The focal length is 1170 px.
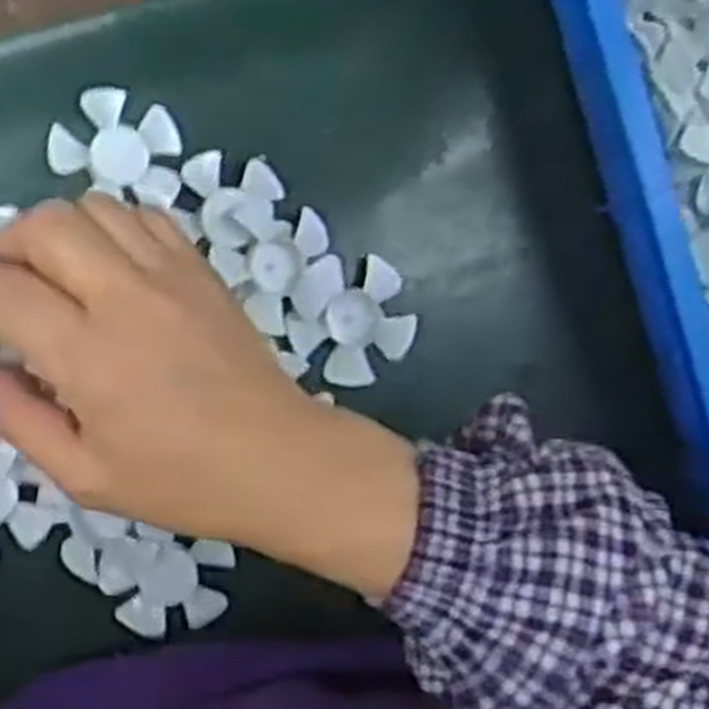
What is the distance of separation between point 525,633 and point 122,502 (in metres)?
0.138

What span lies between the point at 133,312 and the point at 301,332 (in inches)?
11.97

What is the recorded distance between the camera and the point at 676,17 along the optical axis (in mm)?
701

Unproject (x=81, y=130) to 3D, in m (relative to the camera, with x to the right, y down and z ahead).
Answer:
(-0.149, -0.123, 0.630)

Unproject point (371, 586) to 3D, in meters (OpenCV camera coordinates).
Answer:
(0.006, 0.078, 0.394)

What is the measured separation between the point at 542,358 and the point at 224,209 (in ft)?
0.701

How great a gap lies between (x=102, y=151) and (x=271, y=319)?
132 mm

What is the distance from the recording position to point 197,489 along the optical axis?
375 millimetres

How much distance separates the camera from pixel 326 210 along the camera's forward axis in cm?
68.0

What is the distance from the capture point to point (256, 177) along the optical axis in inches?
26.20

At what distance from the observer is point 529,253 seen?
2.362 feet

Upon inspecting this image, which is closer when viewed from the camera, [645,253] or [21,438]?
[21,438]

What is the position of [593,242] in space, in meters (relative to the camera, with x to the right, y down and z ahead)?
(0.141, -0.067, 0.718)

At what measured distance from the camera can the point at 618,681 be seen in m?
0.402

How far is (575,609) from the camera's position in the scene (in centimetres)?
38.4

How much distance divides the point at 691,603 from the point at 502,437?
3.31 inches

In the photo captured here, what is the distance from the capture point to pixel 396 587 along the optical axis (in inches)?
15.51

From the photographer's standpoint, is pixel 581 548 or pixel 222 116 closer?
pixel 581 548

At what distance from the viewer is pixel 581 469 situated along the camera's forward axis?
413 millimetres

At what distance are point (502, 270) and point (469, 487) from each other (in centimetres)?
32.4

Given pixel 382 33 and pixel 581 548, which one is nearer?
pixel 581 548
